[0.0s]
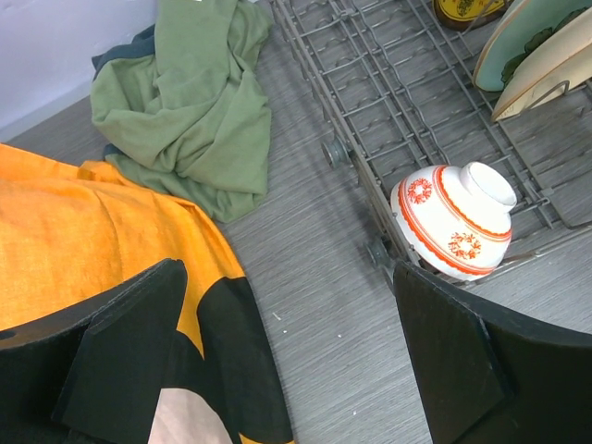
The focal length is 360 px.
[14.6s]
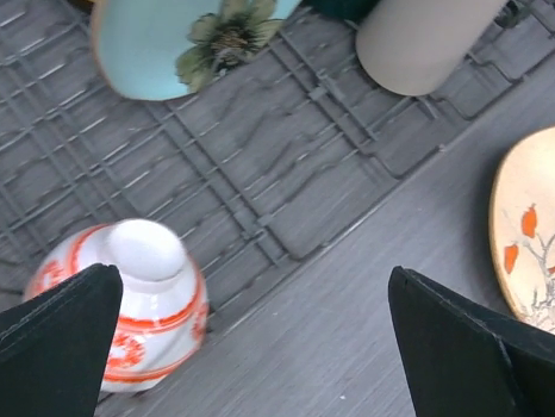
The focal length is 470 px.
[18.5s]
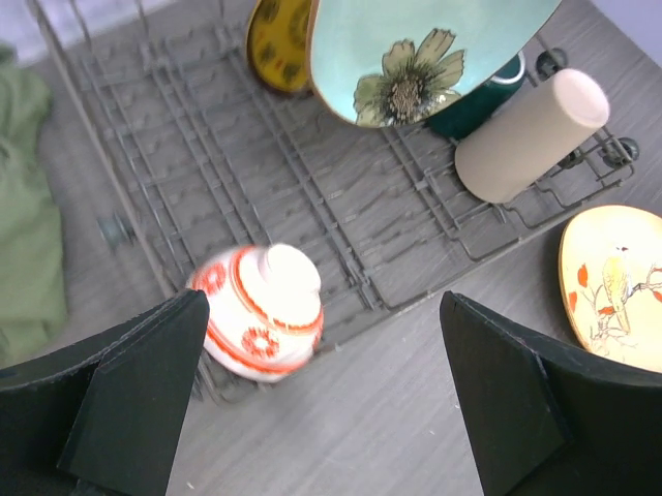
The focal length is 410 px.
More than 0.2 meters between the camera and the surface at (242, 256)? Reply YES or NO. YES
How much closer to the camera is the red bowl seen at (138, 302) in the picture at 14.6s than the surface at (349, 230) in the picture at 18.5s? 0.159 meters
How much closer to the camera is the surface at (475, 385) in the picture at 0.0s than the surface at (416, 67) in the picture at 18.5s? 0.205 meters
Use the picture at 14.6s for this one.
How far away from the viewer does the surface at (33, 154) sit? 0.358 meters
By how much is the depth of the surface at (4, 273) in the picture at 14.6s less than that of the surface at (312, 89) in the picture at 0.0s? 0.058 meters
